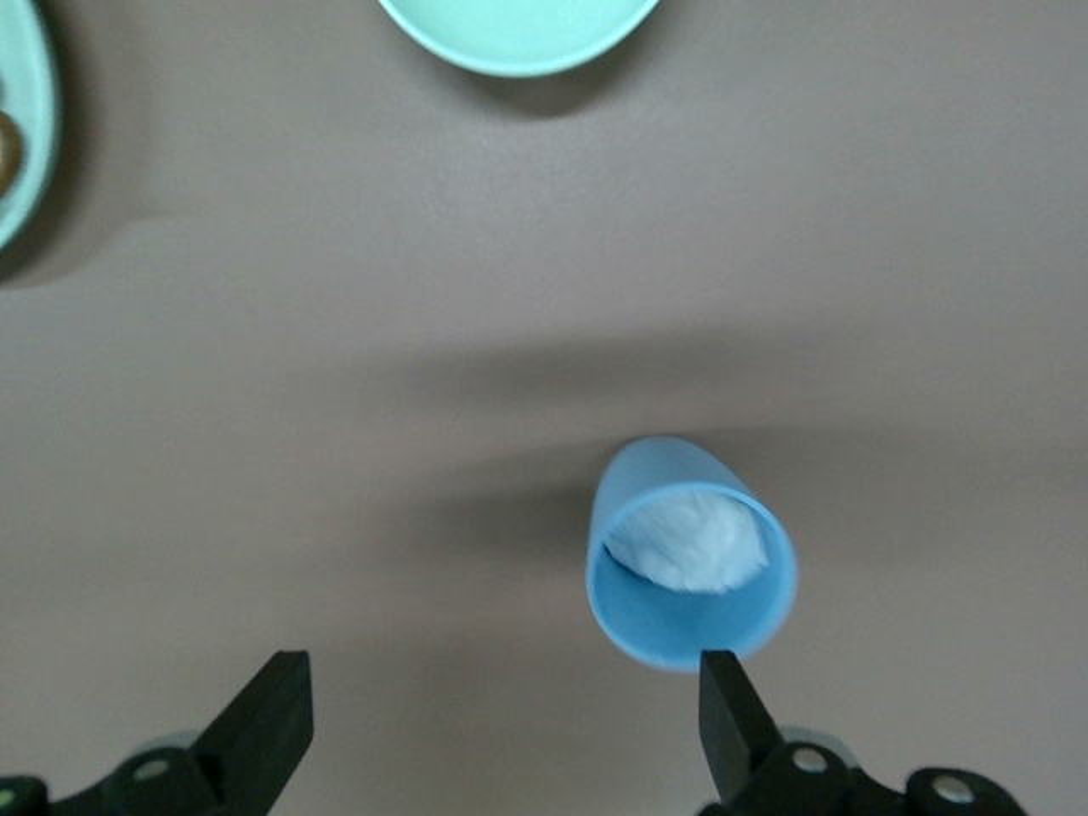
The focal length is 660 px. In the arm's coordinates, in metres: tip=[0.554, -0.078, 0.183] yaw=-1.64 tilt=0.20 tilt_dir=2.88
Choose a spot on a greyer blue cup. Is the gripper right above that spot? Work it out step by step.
Greyer blue cup: at (663, 628)
Spot straight below the gripper: (542, 433)
Offset right in the image ≈ 0.056 m
Offset up in the image ≈ -0.064 m
Image right, in the arm's axes = (cos(yaw), sin(yaw)) = (cos(-1.64), sin(-1.64)) = (-0.069, -0.998)
Image up, in the arm's axes = (-sin(yaw), cos(yaw)) = (0.998, -0.069)
Move = offset right × image right + offset up × image up = 0.056 × (-0.069, -0.998) + (-0.064) × (0.998, -0.069) = (-0.068, -0.051) m
Goal = tip + move = (0.554, -0.078) + (-0.068, -0.051) = (0.486, -0.129) m
Length of the move = √((-0.068)² + (-0.051)²) = 0.085 m
Lined up (within 0.02 m)? 0.085 ≥ 0.02, so no
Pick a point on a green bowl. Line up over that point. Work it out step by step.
Green bowl: at (500, 38)
Spot straight below the gripper: (542, 433)
Offset right in the image ≈ -0.013 m
Offset up in the image ≈ 0.183 m
Image right, in the arm's axes = (cos(yaw), sin(yaw)) = (cos(-1.64), sin(-1.64)) = (-0.069, -0.998)
Image up, in the arm's axes = (-sin(yaw), cos(yaw)) = (0.998, -0.069)
Move = offset right × image right + offset up × image up = -0.013 × (-0.069, -0.998) + 0.183 × (0.998, -0.069) = (0.184, 0.000) m
Goal = tip + move = (0.554, -0.078) + (0.184, 0.000) = (0.738, -0.078) m
Length of the move = √(0.184² + 0.000²) = 0.184 m
Lined up before the move (within 0.02 m)? 0.184 ≥ 0.02, so no
